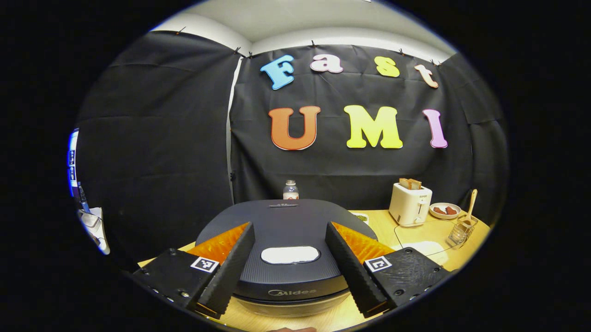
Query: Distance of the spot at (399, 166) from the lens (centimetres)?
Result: 66.9 cm.
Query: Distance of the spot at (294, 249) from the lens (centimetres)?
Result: 12.2 cm.
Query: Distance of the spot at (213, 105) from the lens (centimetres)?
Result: 74.7 cm.
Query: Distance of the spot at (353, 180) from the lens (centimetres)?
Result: 74.1 cm.
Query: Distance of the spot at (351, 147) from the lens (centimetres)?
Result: 74.4 cm.
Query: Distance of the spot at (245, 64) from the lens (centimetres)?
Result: 85.1 cm.
